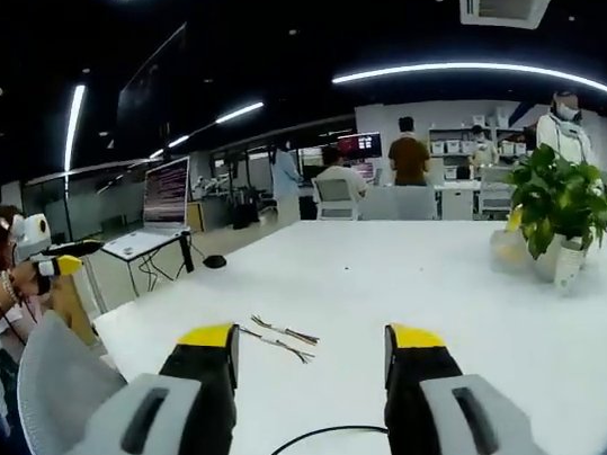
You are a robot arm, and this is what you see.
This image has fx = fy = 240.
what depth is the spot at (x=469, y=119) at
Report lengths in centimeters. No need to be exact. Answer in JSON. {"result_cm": 379}
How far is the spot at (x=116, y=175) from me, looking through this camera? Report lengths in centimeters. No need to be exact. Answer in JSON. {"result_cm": 427}
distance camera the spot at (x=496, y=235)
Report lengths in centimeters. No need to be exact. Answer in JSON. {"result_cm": 50}
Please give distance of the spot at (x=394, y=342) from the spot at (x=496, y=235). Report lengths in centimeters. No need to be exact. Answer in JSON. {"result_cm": 65}
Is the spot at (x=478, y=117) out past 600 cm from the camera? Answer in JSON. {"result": false}
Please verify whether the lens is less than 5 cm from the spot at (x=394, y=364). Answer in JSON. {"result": false}
